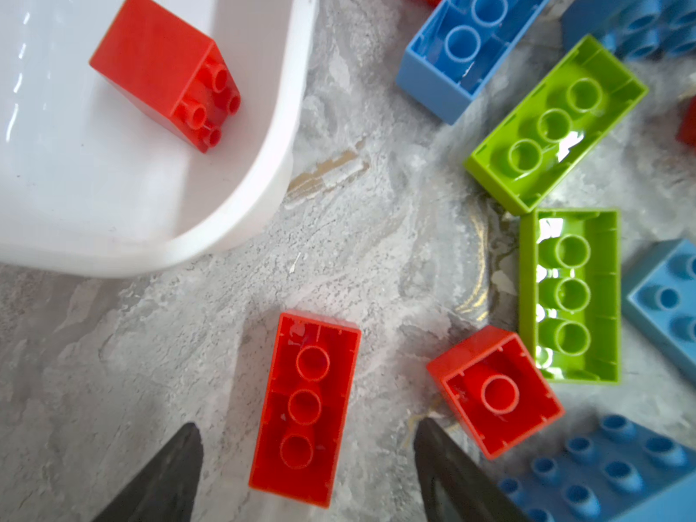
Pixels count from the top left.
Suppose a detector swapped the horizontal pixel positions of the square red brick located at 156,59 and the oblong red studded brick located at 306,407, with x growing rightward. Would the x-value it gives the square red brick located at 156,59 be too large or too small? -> too large
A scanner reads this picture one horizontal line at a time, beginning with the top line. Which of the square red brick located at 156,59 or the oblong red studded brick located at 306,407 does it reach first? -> the square red brick
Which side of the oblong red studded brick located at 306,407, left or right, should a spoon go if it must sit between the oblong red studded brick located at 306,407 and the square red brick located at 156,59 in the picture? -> left
